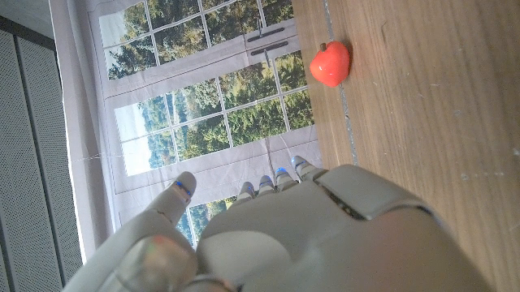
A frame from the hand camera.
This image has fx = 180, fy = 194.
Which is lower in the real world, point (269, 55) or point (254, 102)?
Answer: point (269, 55)
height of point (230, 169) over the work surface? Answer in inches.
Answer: 11.7 inches
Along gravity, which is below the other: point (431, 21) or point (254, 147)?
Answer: point (431, 21)
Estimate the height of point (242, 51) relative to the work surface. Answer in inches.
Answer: 7.3 inches
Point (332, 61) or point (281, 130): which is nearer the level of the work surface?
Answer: point (332, 61)
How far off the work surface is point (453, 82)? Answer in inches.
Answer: 0.0 inches
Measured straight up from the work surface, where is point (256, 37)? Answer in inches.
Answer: 5.1 inches
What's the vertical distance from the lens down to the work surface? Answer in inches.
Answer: 5.3 inches
